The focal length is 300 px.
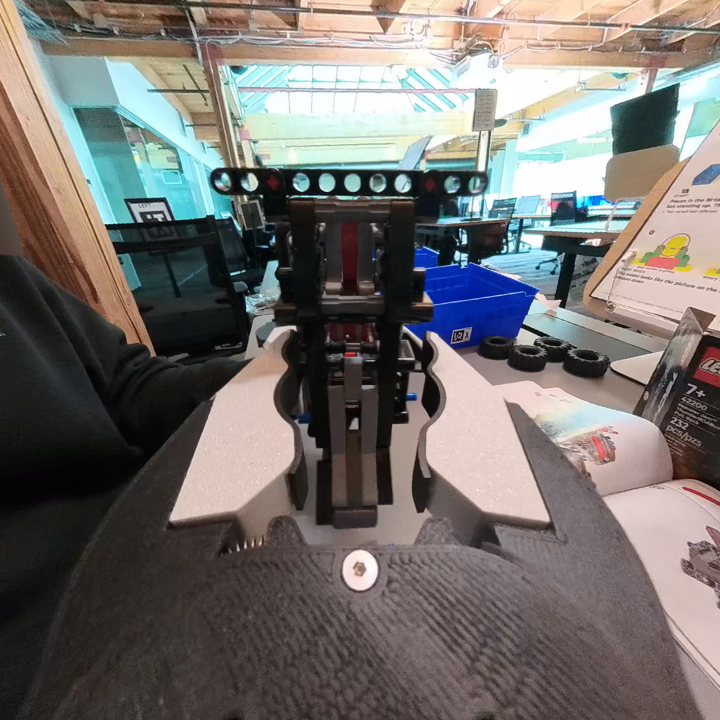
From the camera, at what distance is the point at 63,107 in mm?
3738

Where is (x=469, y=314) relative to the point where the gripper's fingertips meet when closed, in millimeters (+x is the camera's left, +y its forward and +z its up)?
(-193, 379, 66)

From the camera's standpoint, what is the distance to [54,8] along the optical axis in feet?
10.740

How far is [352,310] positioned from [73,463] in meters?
0.287

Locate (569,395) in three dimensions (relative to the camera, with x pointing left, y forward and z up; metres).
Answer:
(-0.284, 0.410, -0.049)

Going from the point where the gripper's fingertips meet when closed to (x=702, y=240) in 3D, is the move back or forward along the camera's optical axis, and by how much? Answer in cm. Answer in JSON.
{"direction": "forward", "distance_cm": 21.3}

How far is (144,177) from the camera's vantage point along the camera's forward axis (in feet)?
15.001

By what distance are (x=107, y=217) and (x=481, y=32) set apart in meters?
5.854

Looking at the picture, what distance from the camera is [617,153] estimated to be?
159.8 cm

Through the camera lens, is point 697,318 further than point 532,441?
Yes

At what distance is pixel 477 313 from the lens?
53.5 centimetres

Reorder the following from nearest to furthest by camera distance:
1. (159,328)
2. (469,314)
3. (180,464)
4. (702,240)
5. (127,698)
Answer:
(127,698) < (180,464) < (702,240) < (469,314) < (159,328)

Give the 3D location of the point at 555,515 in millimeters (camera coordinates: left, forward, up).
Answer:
(-40, 62, -32)

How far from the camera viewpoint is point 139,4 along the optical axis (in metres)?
3.263

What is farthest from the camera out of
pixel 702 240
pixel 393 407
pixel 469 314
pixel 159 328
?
pixel 159 328

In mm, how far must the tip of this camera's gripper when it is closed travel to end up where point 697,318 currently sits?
375

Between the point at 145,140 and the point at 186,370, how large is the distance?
20.921 feet

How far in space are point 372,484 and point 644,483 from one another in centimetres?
29.5

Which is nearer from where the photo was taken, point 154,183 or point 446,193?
point 446,193

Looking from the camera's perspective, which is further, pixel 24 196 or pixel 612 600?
pixel 24 196

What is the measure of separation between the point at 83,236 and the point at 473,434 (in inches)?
36.86

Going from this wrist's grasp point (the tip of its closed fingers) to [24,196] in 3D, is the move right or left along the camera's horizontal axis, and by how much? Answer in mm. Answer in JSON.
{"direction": "left", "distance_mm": 657}

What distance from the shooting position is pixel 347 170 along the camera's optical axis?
100mm

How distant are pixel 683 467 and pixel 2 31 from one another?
1211 mm

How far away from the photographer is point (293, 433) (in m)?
0.080

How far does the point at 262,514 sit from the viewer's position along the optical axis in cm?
6.6

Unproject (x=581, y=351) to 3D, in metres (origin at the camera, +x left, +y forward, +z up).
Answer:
(-0.355, 0.485, 0.014)
